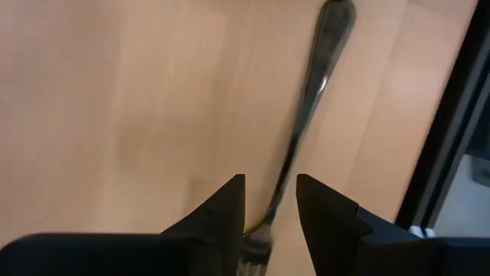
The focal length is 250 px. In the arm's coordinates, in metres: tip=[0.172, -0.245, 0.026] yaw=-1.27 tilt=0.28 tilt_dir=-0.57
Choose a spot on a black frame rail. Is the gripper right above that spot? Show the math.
Black frame rail: pixel (452, 146)
Going straight down, the gripper lands at: (248, 159)
Error right in the picture ≈ 0.145 m
Error up in the picture ≈ 0.003 m
Picture right, in the arm's axes = (cos(yaw), sin(yaw)) = (cos(-1.27), sin(-1.27)) = (0.296, -0.955)
Picture up, in the arm's axes = (-sin(yaw), cos(yaw)) = (0.955, 0.296)
Move = error right * picture right + error up * picture up = 0.145 * (0.296, -0.955) + 0.003 * (0.955, 0.296) = (0.046, -0.138) m
Goal = tip + move = (0.172, -0.245) + (0.046, -0.138) = (0.218, -0.383) m
Length of the move = sqrt(0.046^2 + (-0.138)^2) = 0.145 m
Lined up (within 0.02 m)? 0.145 >= 0.02, so no
